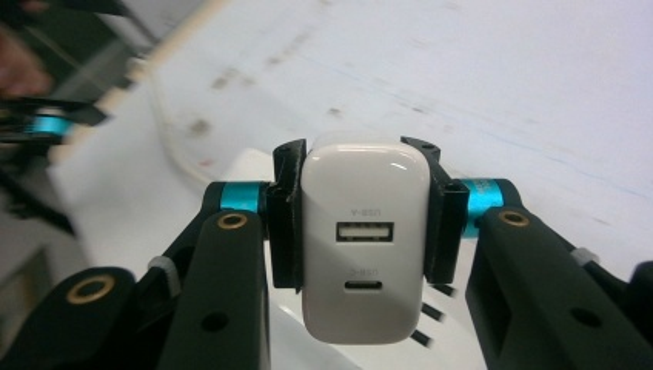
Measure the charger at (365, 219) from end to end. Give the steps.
Actual size ≈ 5.9 cm
Edge pixels: (365, 136), (365, 343)
Apparent size = 343 - 136 = 207 px
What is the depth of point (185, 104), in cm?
39.6
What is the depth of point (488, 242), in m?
0.072
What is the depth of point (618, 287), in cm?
6.4
